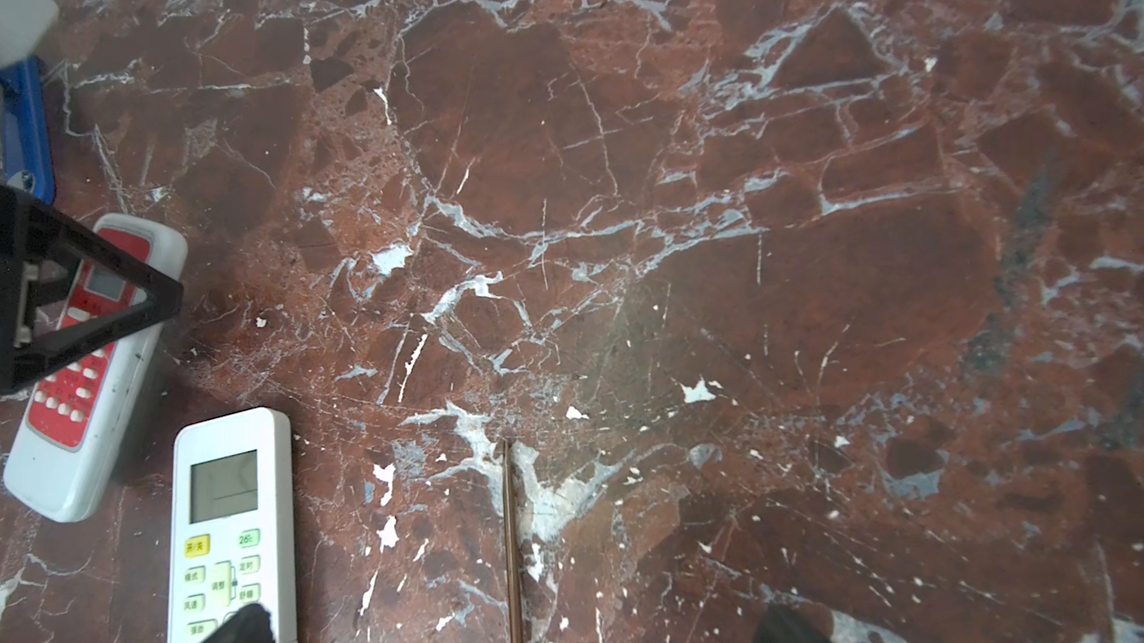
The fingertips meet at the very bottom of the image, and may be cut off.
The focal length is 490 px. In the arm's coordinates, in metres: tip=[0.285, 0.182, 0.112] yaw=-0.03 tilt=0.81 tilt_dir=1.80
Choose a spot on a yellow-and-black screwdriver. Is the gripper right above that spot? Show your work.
Yellow-and-black screwdriver: at (513, 571)
Spot straight below the gripper: (575, 571)
Error right in the image ≈ -0.023 m
Error up in the image ≈ 0.000 m
Image right, in the arm's axes = (cos(yaw), sin(yaw)) = (cos(-0.03), sin(-0.03)) = (1.000, -0.030)
Image up, in the arm's axes = (-sin(yaw), cos(yaw)) = (0.030, 1.000)
Move = error right × image right + error up × image up = -0.023 × (1.000, -0.030) + 0.000 × (0.030, 1.000) = (-0.023, 0.001) m
Target = tip + move = (0.285, 0.182) + (-0.023, 0.001) = (0.262, 0.183) m
Distance to move = √((-0.023)² + 0.001²) = 0.023 m
Lined up (within 0.02 m)? 0.023 ≥ 0.02, so no
